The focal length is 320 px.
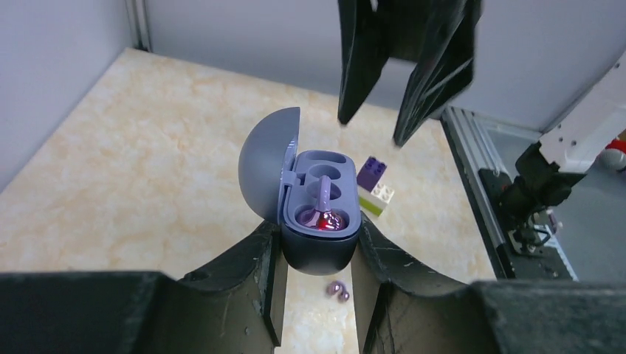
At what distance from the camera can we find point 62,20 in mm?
453

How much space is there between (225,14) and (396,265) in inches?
27.74

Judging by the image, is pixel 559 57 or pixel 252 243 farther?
pixel 559 57

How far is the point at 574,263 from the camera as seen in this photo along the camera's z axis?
0.566 meters

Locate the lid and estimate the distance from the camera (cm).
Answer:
(269, 166), 11.5 cm

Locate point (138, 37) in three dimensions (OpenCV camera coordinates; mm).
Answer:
(-381, -295, 669)

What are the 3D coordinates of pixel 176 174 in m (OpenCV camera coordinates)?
(-0.213, -0.004, 0.478)

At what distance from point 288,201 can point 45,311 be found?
8.1 centimetres

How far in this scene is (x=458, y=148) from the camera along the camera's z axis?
73.0 centimetres

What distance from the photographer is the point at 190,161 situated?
0.500 metres

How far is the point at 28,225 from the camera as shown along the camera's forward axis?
1.238ft

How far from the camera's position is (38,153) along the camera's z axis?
1.450 feet

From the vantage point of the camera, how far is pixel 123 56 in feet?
2.042

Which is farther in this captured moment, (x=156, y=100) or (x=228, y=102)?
(x=228, y=102)

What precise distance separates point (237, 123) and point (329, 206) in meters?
0.508

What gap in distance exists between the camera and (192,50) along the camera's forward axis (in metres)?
0.710

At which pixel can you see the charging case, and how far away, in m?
(318,254), 0.103 m

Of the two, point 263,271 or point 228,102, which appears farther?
point 228,102

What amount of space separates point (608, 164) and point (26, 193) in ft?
3.845
